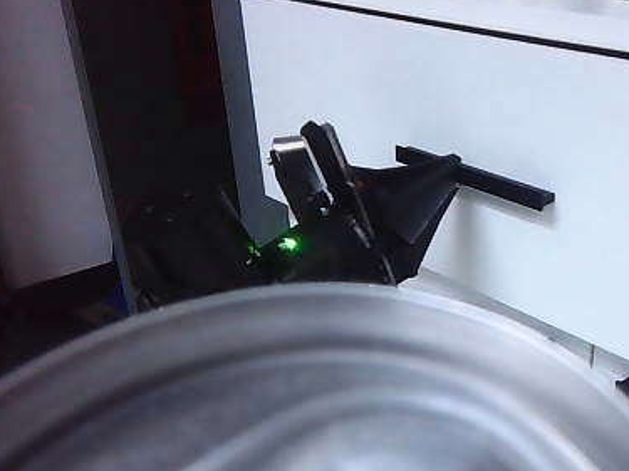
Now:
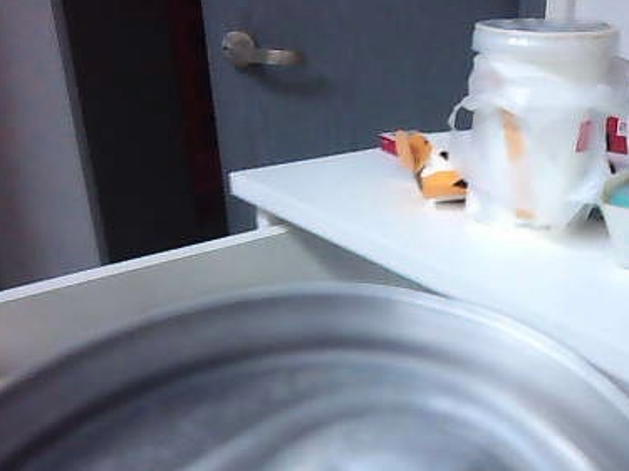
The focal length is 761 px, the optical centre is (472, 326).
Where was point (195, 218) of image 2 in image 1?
[185, 122]
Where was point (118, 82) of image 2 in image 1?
out of view
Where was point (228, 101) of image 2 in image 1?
out of view
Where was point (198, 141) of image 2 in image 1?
[184, 42]
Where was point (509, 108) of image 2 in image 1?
out of view
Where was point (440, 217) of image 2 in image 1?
out of view
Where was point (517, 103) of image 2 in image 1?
out of view
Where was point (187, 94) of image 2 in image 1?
out of view
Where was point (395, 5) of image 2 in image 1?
out of view
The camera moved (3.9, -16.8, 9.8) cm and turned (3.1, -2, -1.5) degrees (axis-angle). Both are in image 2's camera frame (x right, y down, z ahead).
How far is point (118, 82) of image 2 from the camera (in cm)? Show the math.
In image 1: out of view, so can't triangulate
Depth by eye ≈ 167.2 cm
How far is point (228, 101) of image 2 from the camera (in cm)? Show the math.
In image 1: out of view, so can't triangulate
Depth by eye ≈ 129.9 cm
